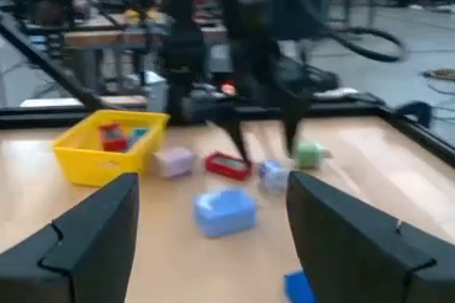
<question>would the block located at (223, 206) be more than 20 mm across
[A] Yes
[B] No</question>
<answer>[A]</answer>
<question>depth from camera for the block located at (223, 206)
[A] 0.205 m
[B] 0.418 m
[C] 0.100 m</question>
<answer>[B]</answer>
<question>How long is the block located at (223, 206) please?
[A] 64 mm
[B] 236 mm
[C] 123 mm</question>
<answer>[A]</answer>
